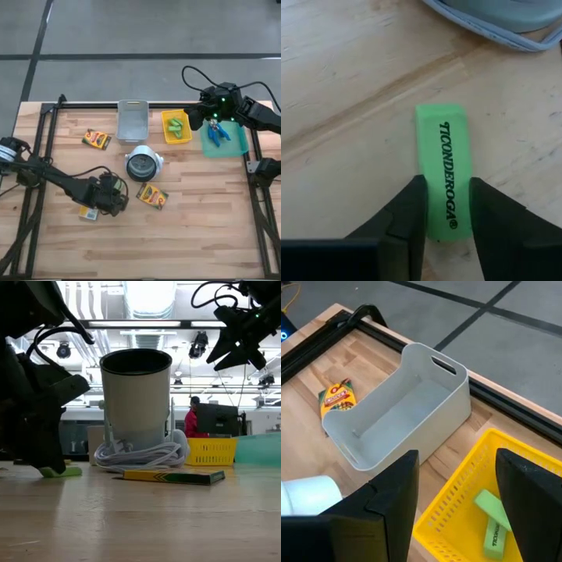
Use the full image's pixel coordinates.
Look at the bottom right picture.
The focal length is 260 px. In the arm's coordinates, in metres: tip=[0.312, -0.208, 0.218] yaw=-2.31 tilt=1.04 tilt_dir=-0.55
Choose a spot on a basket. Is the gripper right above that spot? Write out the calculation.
Basket: at (455, 498)
Spot straight below the gripper: (509, 553)
Offset right in the picture ≈ -0.052 m
Offset up in the picture ≈ 0.057 m
Picture right, in the arm's axes = (cos(yaw), sin(yaw)) = (cos(-2.31), sin(-2.31)) = (-0.674, -0.739)
Picture up, in the arm's axes = (-sin(yaw), cos(yaw)) = (0.739, -0.674)
Move = offset right × picture right + offset up × picture up = -0.052 × (-0.674, -0.739) + 0.057 × (0.739, -0.674) = (0.077, 0.000) m
New position = tip + move = (0.312, -0.208) + (0.077, 0.000) = (0.389, -0.208) m
Distance to move = √(0.077² + 0.000²) = 0.077 m
Lined up (within 0.02 m)? 0.077 ≥ 0.02, so no
